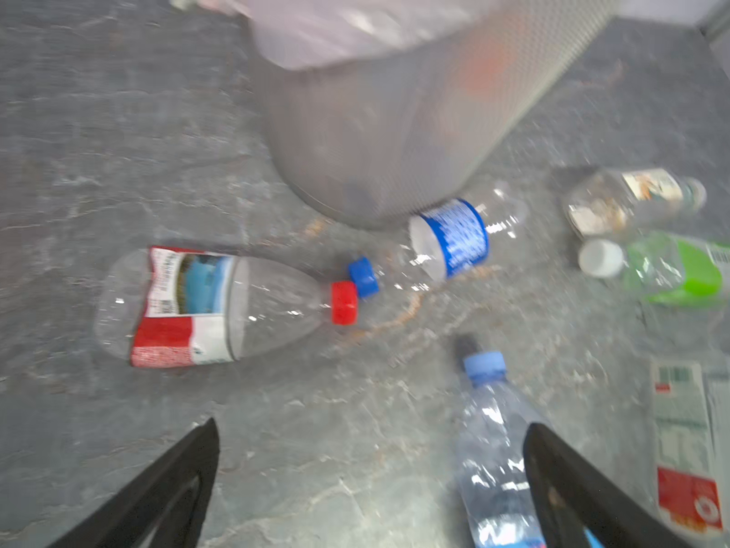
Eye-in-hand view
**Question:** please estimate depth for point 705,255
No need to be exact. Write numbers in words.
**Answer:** eleven inches

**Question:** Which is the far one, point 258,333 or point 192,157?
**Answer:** point 192,157

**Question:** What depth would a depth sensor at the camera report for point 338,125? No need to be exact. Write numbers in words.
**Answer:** eight inches

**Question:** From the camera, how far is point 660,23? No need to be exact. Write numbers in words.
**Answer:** twenty-one inches

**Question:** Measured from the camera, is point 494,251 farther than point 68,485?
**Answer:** yes

